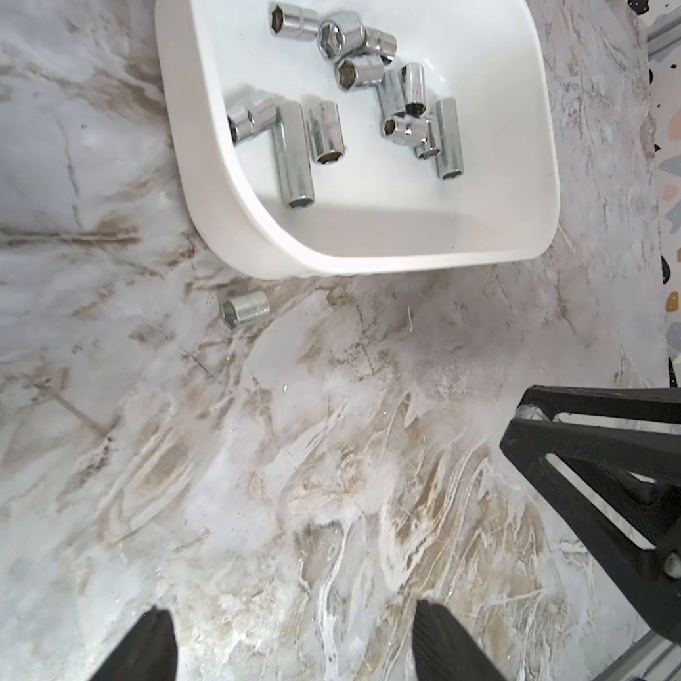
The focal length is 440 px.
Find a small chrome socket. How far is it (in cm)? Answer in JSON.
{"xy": [293, 21], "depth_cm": 23.6}
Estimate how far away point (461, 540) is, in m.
0.312
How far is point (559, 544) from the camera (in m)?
0.387
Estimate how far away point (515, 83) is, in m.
0.279
